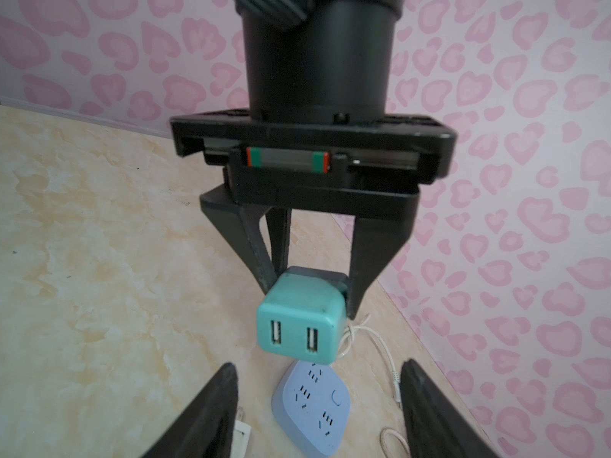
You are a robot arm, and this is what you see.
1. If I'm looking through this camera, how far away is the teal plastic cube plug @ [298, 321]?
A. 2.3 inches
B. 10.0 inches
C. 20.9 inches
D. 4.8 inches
D. 4.8 inches
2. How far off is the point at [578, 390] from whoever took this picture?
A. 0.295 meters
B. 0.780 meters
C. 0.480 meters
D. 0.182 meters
C. 0.480 meters
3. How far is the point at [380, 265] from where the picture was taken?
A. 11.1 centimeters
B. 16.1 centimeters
A. 11.1 centimeters
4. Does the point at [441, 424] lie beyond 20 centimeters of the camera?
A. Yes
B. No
B. No
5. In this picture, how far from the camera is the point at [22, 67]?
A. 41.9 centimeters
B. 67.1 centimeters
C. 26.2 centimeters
A. 41.9 centimeters
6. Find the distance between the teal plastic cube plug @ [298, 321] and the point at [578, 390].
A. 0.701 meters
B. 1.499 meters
A. 0.701 meters
